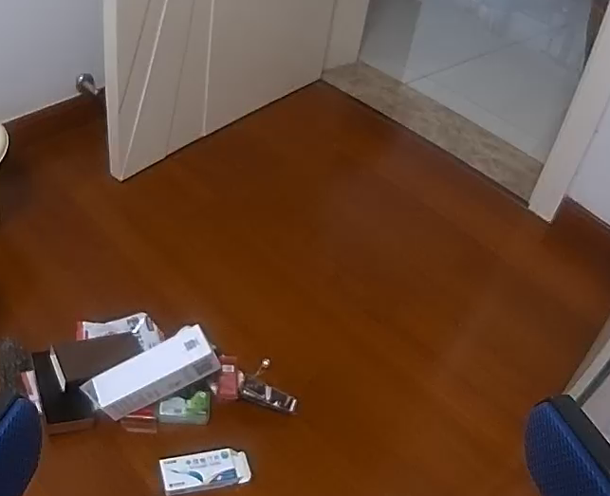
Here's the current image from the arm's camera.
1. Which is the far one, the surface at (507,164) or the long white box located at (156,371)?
the surface at (507,164)
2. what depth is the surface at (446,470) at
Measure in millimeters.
849 millimeters
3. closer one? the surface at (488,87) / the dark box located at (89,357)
the dark box located at (89,357)
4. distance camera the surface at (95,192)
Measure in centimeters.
122.0 centimeters
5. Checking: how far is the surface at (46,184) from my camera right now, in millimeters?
1214 millimeters
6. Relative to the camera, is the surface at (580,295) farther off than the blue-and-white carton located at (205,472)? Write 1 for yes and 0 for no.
1
